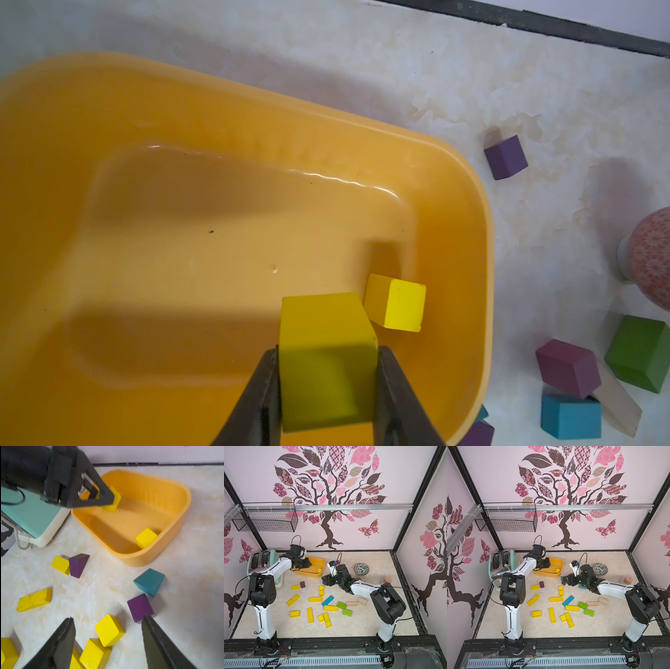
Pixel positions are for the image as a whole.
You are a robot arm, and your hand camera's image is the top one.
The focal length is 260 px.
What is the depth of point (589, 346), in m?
0.27
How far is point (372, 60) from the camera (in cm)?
22.3
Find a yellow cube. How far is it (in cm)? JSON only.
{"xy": [324, 325], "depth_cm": 8.7}
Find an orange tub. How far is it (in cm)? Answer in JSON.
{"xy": [198, 92], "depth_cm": 11.7}
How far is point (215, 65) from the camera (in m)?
0.18
